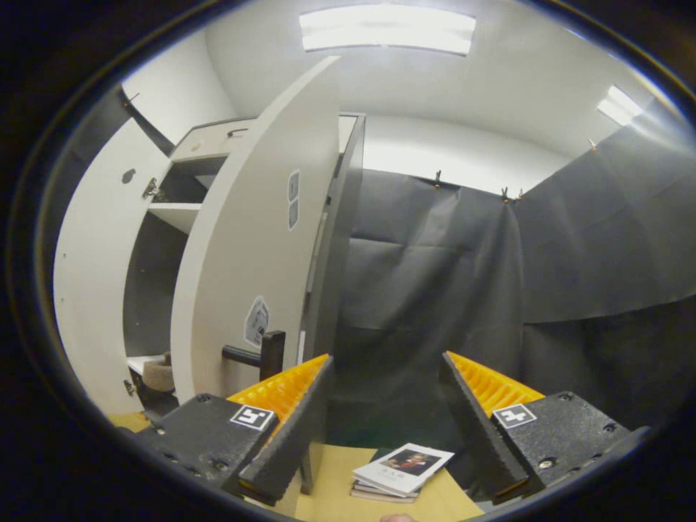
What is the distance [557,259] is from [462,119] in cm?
166.5

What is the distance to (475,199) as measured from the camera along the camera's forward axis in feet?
3.12

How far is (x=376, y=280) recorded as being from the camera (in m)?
0.82

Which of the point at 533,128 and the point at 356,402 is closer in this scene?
the point at 356,402

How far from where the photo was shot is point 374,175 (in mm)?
991

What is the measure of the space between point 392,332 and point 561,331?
623 millimetres

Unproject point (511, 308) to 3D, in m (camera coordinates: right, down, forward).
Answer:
(0.632, 0.212, 0.726)

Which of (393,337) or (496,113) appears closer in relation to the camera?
(393,337)

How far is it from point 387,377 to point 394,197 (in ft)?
2.68

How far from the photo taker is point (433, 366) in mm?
732

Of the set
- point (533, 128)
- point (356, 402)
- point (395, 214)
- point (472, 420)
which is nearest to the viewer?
point (472, 420)

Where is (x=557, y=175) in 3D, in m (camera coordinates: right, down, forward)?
(0.885, -0.445, 0.624)

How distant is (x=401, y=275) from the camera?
0.82 m

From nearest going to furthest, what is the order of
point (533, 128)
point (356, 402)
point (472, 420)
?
point (472, 420) < point (356, 402) < point (533, 128)

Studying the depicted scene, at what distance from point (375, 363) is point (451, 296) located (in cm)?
39.8

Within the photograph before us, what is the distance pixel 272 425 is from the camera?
0.06m

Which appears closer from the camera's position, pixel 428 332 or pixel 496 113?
pixel 428 332

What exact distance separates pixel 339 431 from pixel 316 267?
2.698ft

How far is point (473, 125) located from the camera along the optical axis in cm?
149.4

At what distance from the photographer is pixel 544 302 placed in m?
0.61

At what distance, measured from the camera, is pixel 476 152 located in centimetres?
132.7

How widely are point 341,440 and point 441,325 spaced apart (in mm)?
693

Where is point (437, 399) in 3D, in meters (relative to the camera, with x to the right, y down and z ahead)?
(0.322, 0.610, 0.693)
